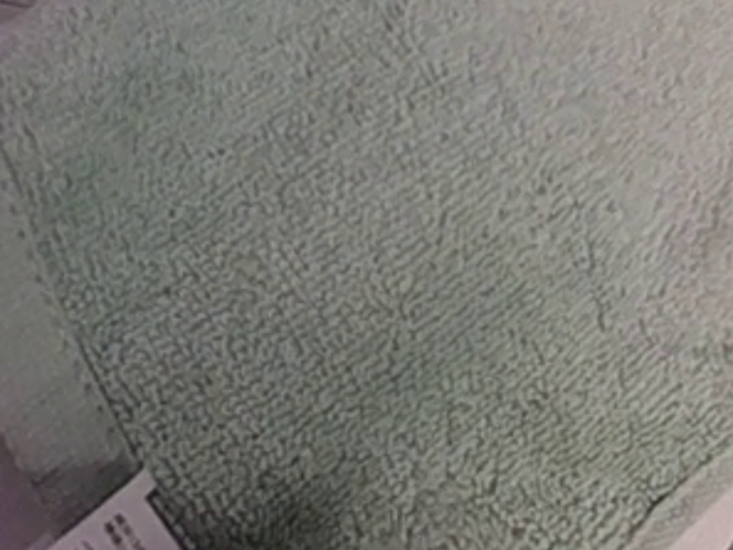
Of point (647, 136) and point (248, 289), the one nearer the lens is point (248, 289).
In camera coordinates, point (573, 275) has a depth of 13.7 cm.
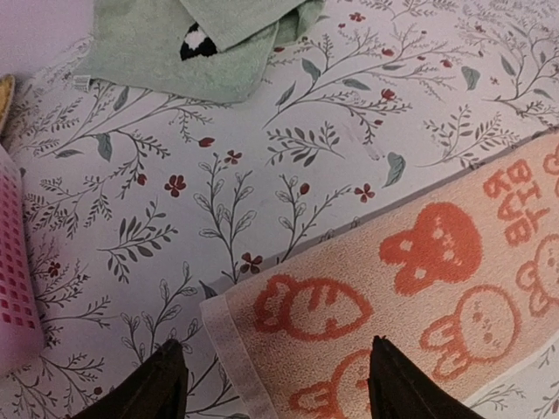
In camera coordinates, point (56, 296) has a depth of 18.3 cm.
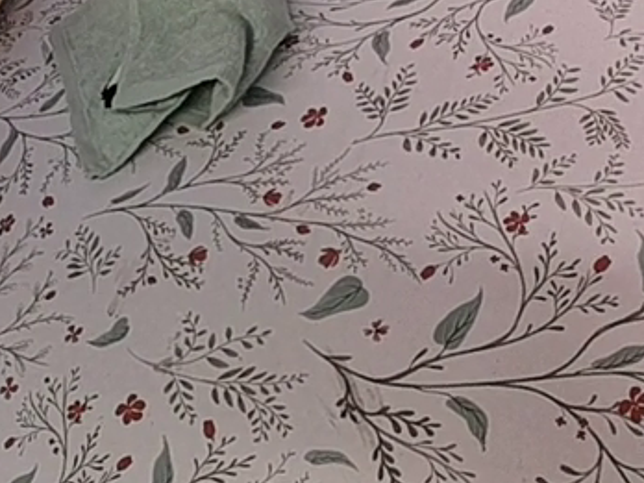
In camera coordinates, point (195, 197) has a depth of 37.4 cm.
